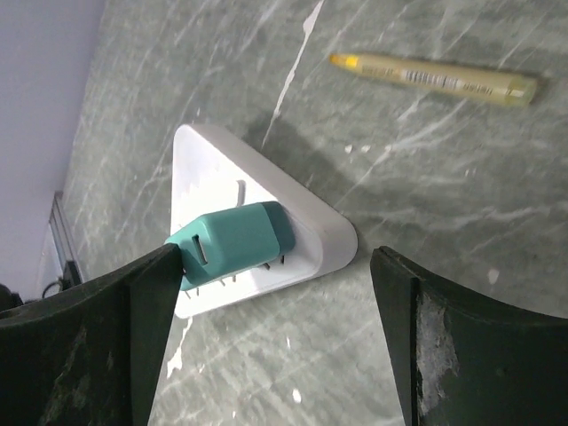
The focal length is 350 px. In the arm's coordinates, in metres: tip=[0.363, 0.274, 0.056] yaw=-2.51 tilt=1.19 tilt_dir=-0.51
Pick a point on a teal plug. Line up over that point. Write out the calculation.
Teal plug: at (224, 243)
Going straight down, the gripper lands at: (311, 250)
Gap right in the picture ≈ -0.012 m
Gap up in the picture ≈ 0.002 m
Picture right, in the arm's axes = (cos(yaw), sin(yaw)) = (cos(-2.51), sin(-2.51)) = (-0.807, -0.590)
Picture up, in the arm's axes = (-sin(yaw), cos(yaw)) = (0.590, -0.807)
Move = gap right * picture right + gap up * picture up = -0.012 * (-0.807, -0.590) + 0.002 * (0.590, -0.807) = (0.011, 0.005) m
Goal = tip + move = (0.363, 0.274) + (0.011, 0.005) = (0.374, 0.279) m
Length of the move = sqrt(0.011^2 + 0.005^2) = 0.012 m
Lined up before moving (within 0.02 m)? 0.012 < 0.02, so yes
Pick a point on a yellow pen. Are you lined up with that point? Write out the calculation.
Yellow pen: at (492, 86)
Going straight down, the gripper lands at: (311, 250)
Gap right in the picture ≈ 0.074 m
Gap up in the picture ≈ 0.062 m
Picture right, in the arm's axes = (cos(yaw), sin(yaw)) = (cos(-2.51), sin(-2.51)) = (-0.807, -0.590)
Picture up, in the arm's axes = (-sin(yaw), cos(yaw)) = (0.590, -0.807)
Move = gap right * picture right + gap up * picture up = 0.074 * (-0.807, -0.590) + 0.062 * (0.590, -0.807) = (-0.023, -0.094) m
Goal = tip + move = (0.363, 0.274) + (-0.023, -0.094) = (0.340, 0.180) m
Length of the move = sqrt((-0.023)^2 + (-0.094)^2) = 0.097 m
Lined up (within 0.02 m)? 0.097 >= 0.02, so no
